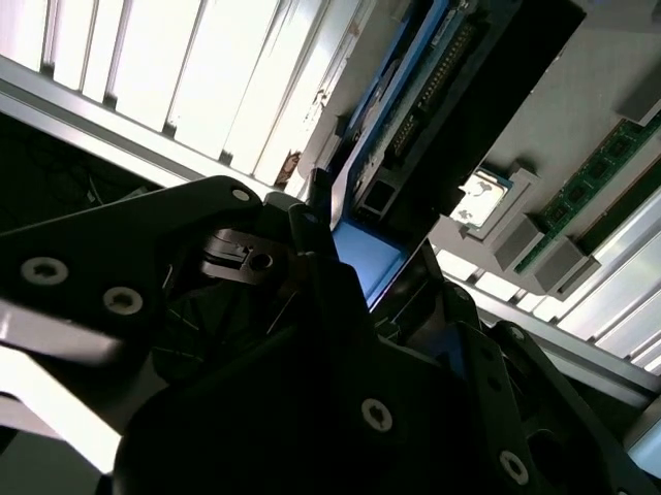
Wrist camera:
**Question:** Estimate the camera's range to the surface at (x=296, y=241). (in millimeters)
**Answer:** 104 mm

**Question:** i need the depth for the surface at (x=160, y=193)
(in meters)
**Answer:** 0.095 m

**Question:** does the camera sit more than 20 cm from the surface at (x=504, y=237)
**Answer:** yes

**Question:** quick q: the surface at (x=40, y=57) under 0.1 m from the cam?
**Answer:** no

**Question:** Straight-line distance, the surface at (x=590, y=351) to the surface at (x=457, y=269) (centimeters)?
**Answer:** 14.3 cm

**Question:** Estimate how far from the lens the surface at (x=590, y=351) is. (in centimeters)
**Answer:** 33.4 cm

